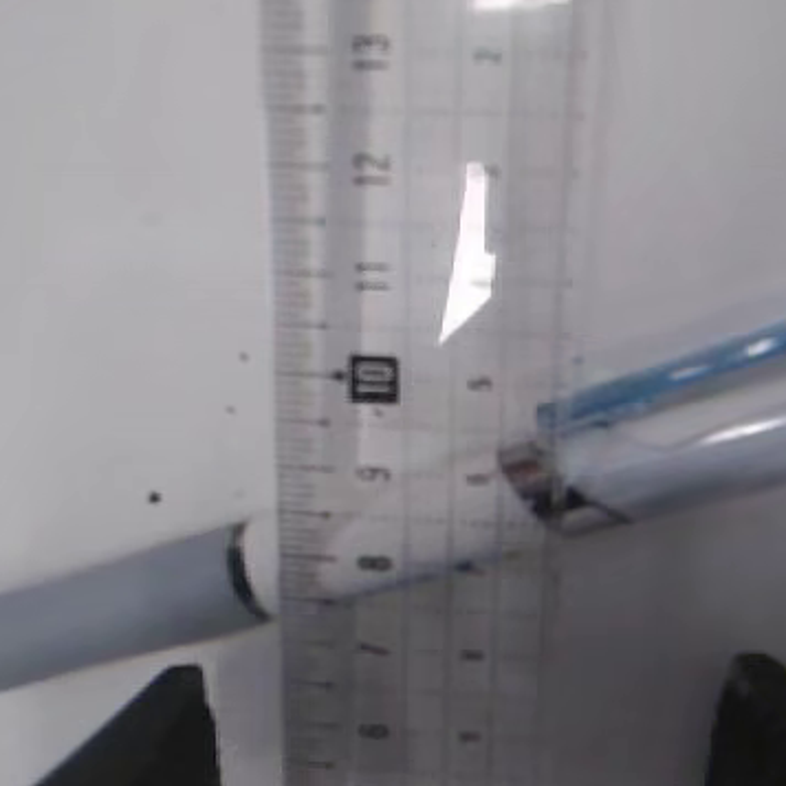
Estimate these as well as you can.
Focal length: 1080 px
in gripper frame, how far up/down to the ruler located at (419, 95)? It's 0.061 metres up in the gripper's frame.
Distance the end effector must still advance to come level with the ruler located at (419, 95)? Around 0.021 metres to go.
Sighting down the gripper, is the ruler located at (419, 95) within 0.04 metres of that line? No
